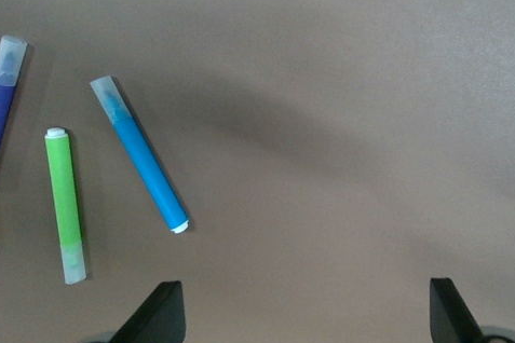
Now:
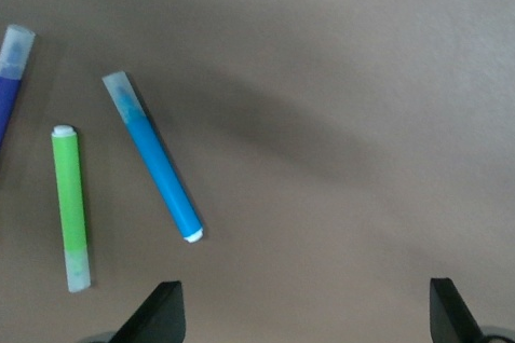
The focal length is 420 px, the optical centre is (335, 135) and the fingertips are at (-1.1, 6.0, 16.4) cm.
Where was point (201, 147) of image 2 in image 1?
[187, 144]
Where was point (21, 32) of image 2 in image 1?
[13, 43]
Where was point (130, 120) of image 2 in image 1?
[116, 121]
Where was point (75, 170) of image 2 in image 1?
[67, 170]
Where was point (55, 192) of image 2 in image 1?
[50, 191]
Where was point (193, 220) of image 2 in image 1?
[179, 212]
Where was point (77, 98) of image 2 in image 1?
[67, 102]
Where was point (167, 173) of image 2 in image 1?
[153, 169]
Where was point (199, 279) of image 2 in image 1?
[187, 269]
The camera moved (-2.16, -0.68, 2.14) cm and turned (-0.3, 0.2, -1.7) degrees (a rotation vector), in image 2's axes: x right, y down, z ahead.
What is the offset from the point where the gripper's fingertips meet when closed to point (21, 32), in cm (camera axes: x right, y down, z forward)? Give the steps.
Match in image 1: (13, 43)
Lens distortion: small
Without the rotation = (13, 43) rotated by (0.3, -0.2, 1.7) degrees = (13, 31)
Parallax in x = 13 - 21 = -8 px, too small to triangulate
Estimated depth: about 28.1 cm
Right of the camera: about -21.3 cm
Down from the camera: about -7.0 cm
From the fingertips = (right, down, depth) - fingertips = (-21.3, -7.0, 28.1) - (-1.1, 6.0, 16.4) = (-20.2, -13.0, 11.7) cm
Between the fingers? no
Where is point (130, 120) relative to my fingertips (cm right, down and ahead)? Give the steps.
Match in image 1: (116, 121)
Lens distortion: small, but there's too little parallax to triangulate reliably
Estimated depth: about 28.7 cm
Right of the camera = (x - centre x) * depth / focal length = (130 - 335) * 28.7 / 420 = -14.0 cm
Down from the camera = (y - centre y) * depth / focal length = (120 - 135) * 28.7 / 420 = -1.0 cm
From the fingertips = (right, down, depth) - fingertips = (-14.0, -1.0, 28.7) - (-1.1, 6.0, 16.4) = (-12.9, -7.0, 12.3) cm
Between the fingers? no
